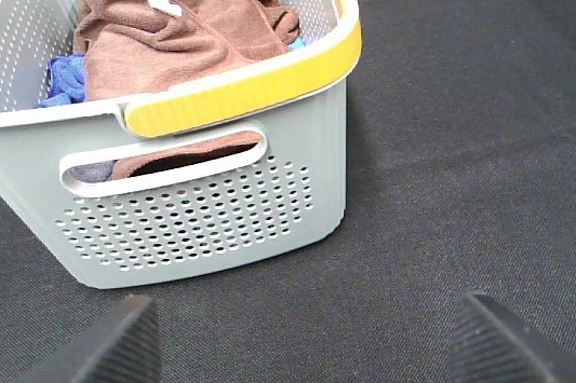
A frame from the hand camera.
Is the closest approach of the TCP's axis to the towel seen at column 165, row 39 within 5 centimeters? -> No
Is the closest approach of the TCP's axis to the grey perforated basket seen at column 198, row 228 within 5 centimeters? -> No
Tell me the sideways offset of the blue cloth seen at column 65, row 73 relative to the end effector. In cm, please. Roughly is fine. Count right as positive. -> -21
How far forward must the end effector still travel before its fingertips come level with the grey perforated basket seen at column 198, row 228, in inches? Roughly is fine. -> 9
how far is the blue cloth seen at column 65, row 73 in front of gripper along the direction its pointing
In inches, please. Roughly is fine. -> 15
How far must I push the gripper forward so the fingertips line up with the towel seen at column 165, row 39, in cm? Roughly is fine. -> 40
